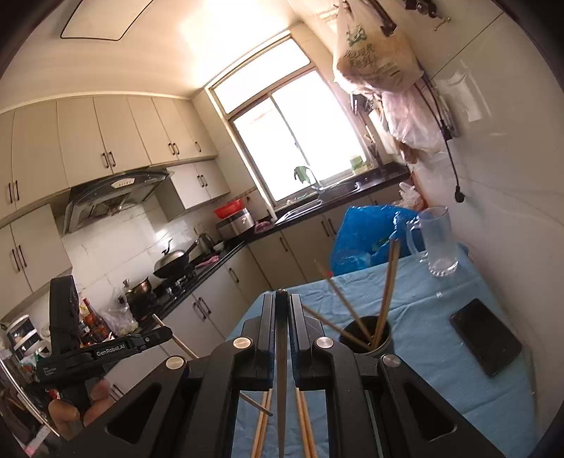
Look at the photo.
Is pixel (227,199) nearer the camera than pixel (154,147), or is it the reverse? pixel (154,147)
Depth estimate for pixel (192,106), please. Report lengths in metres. 2.06
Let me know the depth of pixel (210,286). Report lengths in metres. 1.40
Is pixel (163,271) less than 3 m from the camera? yes
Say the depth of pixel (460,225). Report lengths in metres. 0.61
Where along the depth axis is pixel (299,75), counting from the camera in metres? 1.68
